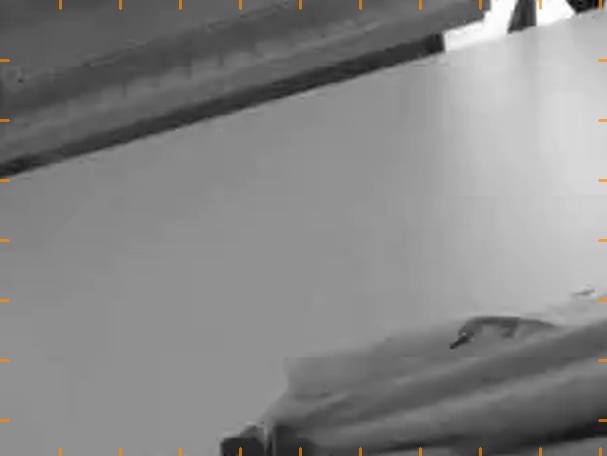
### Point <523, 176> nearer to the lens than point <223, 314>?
no

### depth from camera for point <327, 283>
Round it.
Depth: 0.36 m.

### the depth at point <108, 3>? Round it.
1.34 m or so.

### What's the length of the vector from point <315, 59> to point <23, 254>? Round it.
Around 0.71 m.

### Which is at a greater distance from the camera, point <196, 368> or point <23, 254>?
That would be point <23, 254>.

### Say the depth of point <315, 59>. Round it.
I'd estimate 1.09 m.

